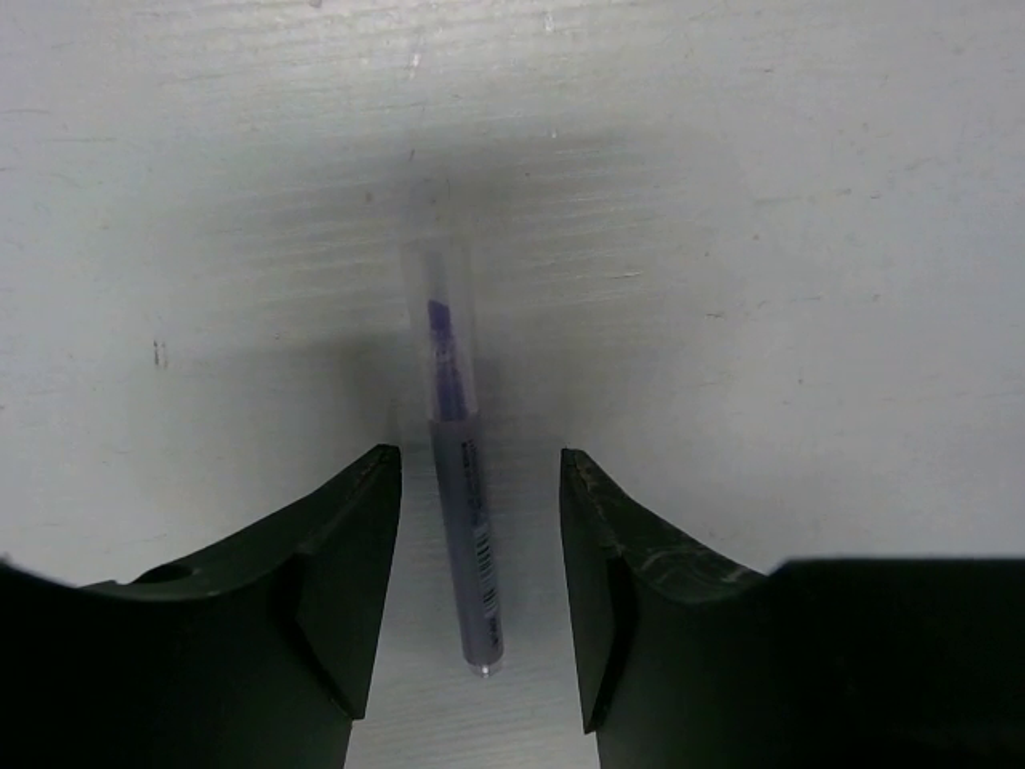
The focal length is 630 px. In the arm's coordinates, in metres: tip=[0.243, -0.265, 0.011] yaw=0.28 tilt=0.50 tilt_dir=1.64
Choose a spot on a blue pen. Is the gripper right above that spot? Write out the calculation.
Blue pen: at (436, 260)
Spot straight below the gripper: (477, 460)
Error right in the image ~ -0.007 m
Error up in the image ~ 0.047 m
Image right, in the arm's axes = (cos(yaw), sin(yaw)) = (cos(0.28), sin(0.28)) = (0.961, 0.276)
Image up, in the arm's axes = (-sin(yaw), cos(yaw)) = (-0.276, 0.961)
Move = error right * image right + error up * image up = -0.007 * (0.961, 0.276) + 0.047 * (-0.276, 0.961) = (-0.020, 0.043) m
New position = tip + move = (0.243, -0.265) + (-0.020, 0.043) = (0.223, -0.222) m
Distance to move = sqrt((-0.020)**2 + 0.043**2) = 0.047 m
Lined up (within 0.02 m)? 0.047 >= 0.02, so no
